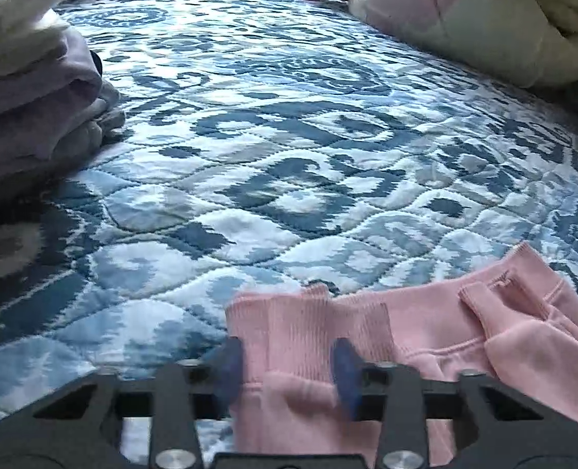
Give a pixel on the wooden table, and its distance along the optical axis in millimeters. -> I can't tell, because I don't see any wooden table.
Quick one: the point at x=153, y=179 nearer the lens than the pink sweatshirt located at x=519, y=339? -> no
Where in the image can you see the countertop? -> I can't spot any countertop.
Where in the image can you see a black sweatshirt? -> I don't see the black sweatshirt anywhere in the frame.
